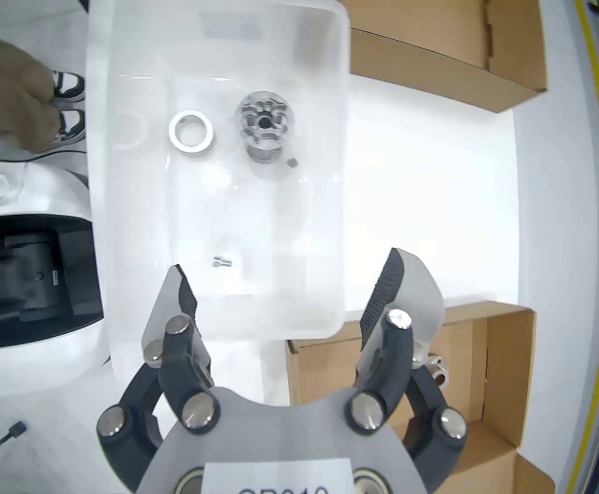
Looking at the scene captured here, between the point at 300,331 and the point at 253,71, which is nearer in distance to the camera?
the point at 300,331

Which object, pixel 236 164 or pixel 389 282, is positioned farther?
pixel 236 164

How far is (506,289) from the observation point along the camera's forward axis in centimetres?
32.4

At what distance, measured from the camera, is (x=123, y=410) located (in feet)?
0.23

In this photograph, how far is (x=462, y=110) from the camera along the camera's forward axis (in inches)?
12.23

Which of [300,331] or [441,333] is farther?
[441,333]

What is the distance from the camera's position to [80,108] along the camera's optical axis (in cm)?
75.8

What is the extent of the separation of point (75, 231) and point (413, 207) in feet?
2.56

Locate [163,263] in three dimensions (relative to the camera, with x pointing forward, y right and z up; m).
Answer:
(0.265, -0.154, -0.022)

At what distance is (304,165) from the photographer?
0.28 meters

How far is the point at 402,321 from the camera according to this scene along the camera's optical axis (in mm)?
76

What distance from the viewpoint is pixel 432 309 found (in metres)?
0.08

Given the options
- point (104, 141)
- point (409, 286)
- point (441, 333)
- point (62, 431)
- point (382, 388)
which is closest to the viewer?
point (382, 388)

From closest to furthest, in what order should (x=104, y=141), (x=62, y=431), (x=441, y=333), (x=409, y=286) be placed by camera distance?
(x=409, y=286)
(x=104, y=141)
(x=441, y=333)
(x=62, y=431)

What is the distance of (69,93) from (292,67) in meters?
1.00

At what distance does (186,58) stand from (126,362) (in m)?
0.36

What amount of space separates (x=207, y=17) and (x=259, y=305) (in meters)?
0.30

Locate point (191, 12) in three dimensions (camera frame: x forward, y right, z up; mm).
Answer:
(189, -93, 216)

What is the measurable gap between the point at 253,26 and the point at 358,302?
12.81 inches

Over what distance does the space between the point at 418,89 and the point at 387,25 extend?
0.348 ft

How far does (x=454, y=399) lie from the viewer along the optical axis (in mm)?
314

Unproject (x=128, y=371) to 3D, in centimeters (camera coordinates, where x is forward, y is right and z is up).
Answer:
(26.3, -19.7, -15.3)

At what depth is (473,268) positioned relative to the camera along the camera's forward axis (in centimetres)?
31.6
